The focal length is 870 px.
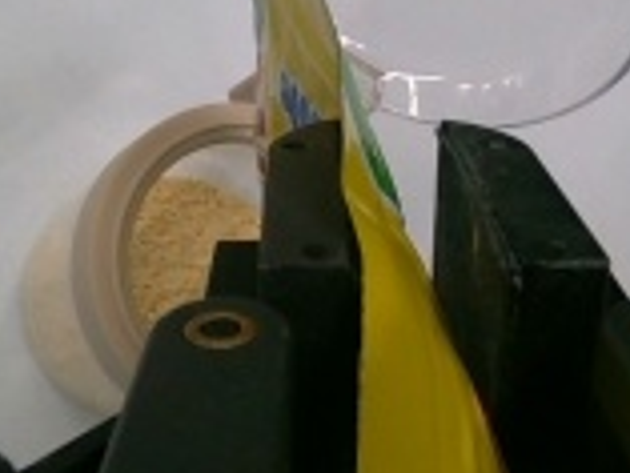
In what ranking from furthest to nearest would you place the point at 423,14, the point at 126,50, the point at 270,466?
1. the point at 126,50
2. the point at 423,14
3. the point at 270,466

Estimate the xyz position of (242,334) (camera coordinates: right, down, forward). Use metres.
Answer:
(-0.006, 0.008, 0.077)

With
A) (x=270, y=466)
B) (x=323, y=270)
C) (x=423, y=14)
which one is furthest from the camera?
(x=423, y=14)

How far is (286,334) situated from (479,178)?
0.107ft

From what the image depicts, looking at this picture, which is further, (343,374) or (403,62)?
(403,62)

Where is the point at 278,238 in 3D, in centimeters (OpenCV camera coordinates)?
(-0.4, 0.0, 8.7)

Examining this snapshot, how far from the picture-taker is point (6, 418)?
265 mm

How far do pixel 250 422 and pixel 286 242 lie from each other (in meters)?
0.024

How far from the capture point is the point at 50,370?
0.272m

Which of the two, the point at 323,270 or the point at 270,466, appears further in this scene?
the point at 323,270

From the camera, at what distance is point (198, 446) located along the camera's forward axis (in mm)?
63

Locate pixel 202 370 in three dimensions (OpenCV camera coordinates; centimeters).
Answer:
(-0.9, 1.1, 7.1)

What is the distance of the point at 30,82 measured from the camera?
28.2cm

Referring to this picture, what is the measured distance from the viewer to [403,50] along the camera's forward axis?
8.17 inches

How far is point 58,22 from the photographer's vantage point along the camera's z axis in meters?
0.289

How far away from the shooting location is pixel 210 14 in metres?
0.315

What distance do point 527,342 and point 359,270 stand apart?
0.057ft

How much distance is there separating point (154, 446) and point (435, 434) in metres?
0.028

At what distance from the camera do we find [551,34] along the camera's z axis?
0.189m

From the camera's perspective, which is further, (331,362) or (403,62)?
(403,62)

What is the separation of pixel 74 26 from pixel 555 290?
9.75 inches

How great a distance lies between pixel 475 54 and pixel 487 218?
4.85 inches

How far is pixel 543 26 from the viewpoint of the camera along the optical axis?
0.617 ft
